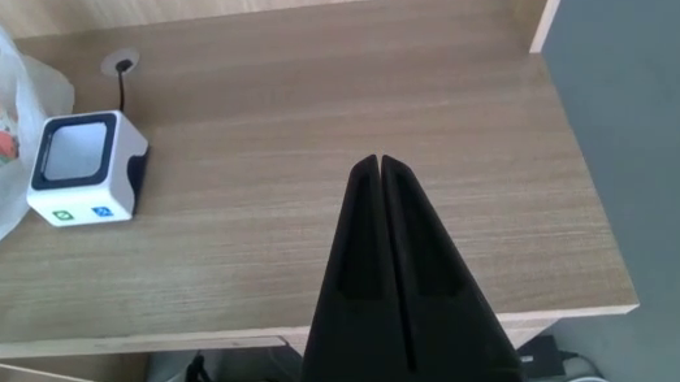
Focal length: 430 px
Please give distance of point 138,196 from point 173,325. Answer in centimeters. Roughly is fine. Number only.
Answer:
16
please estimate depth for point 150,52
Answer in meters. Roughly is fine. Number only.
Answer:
0.61
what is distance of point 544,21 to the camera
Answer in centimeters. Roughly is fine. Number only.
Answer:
53
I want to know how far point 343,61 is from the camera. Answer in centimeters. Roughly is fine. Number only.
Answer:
57
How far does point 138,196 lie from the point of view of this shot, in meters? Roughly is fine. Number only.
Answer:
0.48
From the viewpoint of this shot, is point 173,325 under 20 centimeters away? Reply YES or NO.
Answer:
NO
